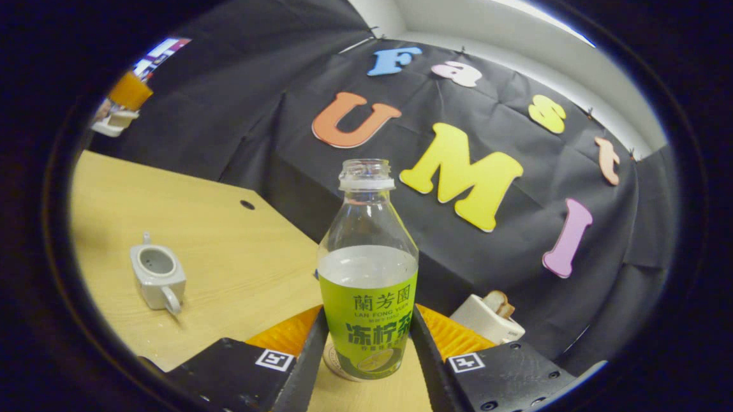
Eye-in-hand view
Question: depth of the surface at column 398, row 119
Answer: 71 cm

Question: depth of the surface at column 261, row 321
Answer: 20 cm

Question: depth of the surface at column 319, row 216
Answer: 65 cm

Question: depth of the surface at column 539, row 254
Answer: 44 cm

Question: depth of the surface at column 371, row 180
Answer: 9 cm

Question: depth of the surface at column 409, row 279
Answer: 9 cm

